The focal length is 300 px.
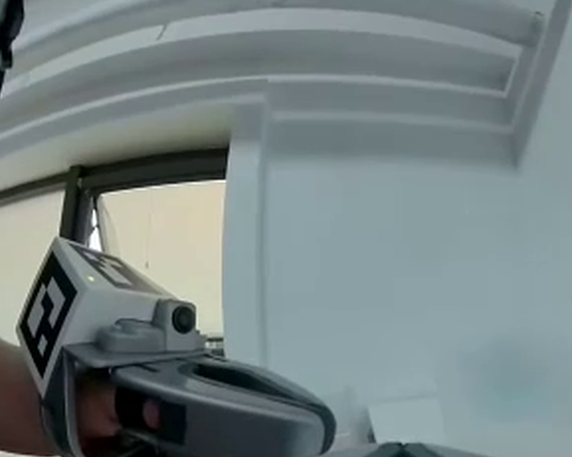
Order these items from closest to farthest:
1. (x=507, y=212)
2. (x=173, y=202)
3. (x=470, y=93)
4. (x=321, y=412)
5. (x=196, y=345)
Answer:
(x=321, y=412)
(x=196, y=345)
(x=507, y=212)
(x=470, y=93)
(x=173, y=202)

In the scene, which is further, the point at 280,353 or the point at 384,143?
the point at 384,143

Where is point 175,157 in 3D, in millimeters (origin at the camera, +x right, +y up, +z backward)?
(-493, 317, -1410)

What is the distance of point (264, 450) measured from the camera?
0.113 metres

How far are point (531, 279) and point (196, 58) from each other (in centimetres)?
148.7

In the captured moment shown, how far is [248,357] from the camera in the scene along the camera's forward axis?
0.862m

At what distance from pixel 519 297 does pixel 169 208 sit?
145.6cm

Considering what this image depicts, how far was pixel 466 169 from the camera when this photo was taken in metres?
0.947

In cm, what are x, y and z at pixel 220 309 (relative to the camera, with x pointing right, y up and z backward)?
(-27.0, -31.2, -121.9)

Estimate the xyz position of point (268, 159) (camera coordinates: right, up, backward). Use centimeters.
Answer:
(-6.3, 23.1, -106.3)

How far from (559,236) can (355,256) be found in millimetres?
643

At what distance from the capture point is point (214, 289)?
4.092 ft

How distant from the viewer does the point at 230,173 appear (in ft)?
3.379

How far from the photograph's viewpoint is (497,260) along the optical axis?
83.7 cm

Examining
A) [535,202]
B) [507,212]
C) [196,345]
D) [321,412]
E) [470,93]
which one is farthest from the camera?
[470,93]

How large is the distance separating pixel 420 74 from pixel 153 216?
1242 mm

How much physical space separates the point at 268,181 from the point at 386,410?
0.810m

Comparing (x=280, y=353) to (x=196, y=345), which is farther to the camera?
(x=280, y=353)

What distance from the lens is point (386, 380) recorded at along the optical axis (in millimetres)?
800

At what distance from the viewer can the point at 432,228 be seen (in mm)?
908

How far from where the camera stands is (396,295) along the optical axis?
0.867 m

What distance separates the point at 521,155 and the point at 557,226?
355 mm

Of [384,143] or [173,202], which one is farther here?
[173,202]
